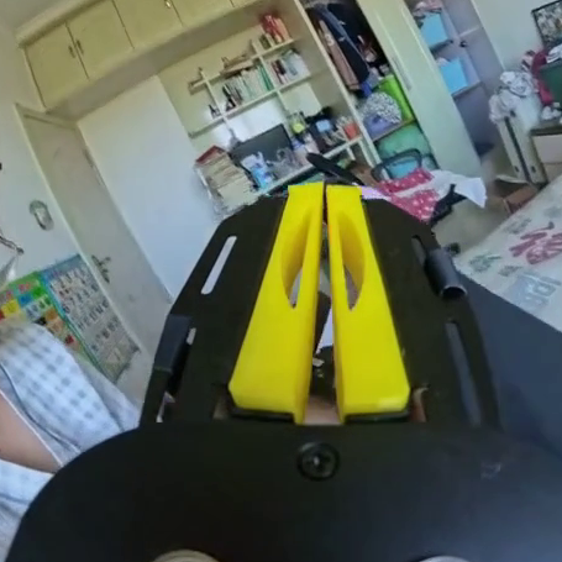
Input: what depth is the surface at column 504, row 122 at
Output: 1.72 m.
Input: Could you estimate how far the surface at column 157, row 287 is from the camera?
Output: 2.96 m.
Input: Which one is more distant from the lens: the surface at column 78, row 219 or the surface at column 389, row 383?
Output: The surface at column 78, row 219.
